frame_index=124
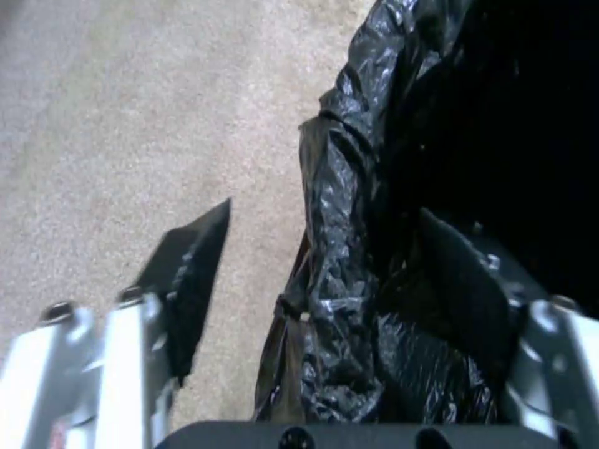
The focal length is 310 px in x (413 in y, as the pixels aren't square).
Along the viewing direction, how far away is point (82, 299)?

317 millimeters

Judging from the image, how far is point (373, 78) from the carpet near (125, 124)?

345 millimeters

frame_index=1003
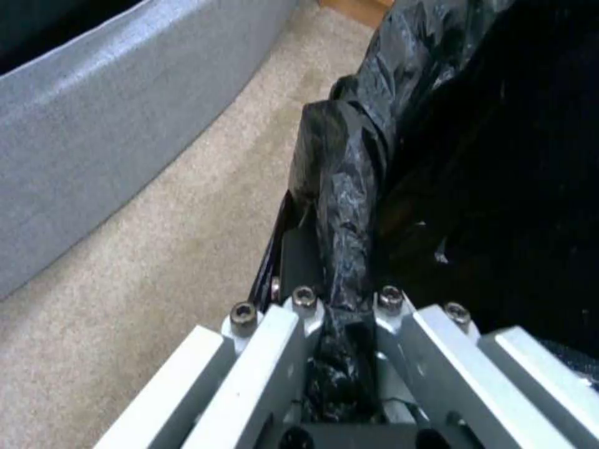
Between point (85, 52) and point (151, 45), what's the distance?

75 millimeters

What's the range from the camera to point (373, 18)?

743 millimeters

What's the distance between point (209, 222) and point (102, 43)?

221 millimeters

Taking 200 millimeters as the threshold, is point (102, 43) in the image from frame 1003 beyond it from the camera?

yes

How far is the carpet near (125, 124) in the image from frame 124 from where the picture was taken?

367 millimeters

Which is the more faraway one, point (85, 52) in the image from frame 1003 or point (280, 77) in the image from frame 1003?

point (280, 77) in the image from frame 1003

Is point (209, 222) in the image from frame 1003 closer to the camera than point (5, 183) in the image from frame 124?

no

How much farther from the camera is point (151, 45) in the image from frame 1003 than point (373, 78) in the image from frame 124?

267 millimeters

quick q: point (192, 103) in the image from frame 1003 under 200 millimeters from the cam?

no

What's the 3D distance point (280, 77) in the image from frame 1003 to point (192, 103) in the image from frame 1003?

217 millimeters

